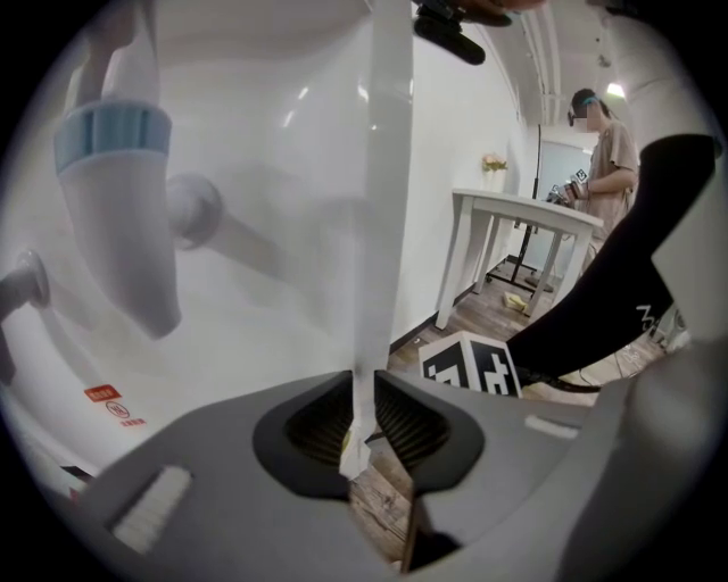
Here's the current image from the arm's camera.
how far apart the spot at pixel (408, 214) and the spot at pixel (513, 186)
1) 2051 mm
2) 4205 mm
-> 1
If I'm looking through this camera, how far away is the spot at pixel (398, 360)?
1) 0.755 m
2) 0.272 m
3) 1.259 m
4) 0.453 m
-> 1
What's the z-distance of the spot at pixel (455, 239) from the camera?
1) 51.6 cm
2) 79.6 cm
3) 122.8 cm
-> 2
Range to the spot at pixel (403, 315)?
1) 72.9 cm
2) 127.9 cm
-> 1
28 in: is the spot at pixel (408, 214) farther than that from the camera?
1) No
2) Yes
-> 1
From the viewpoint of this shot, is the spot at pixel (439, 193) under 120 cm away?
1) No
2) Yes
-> 2
